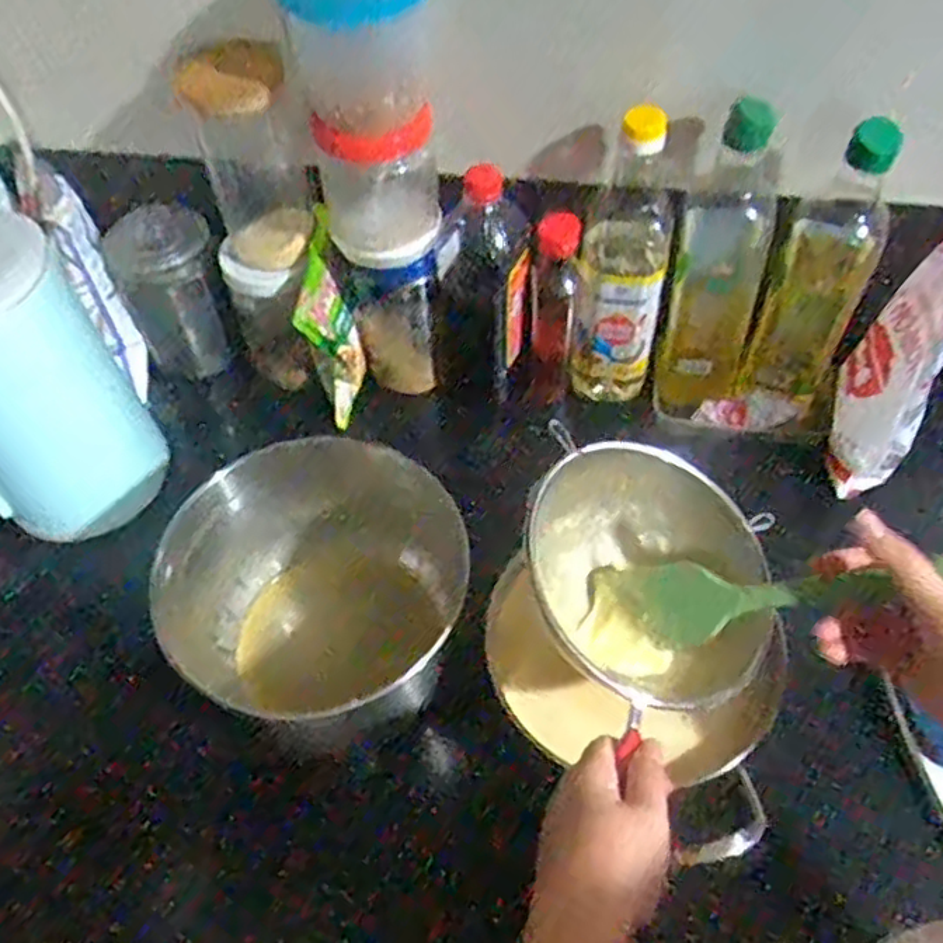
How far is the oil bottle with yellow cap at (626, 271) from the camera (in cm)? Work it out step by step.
Edges: (652, 103), (599, 402)
Physical span ≈ 26.9 cm
Span in the image = √((652 − 599)² + (402 − 103)²) = 304 px
Focal length ≈ 830 px
Depth = focal length × physical span ÷ span in the image = 830 × 26.9 ÷ 304 = 73.4 cm
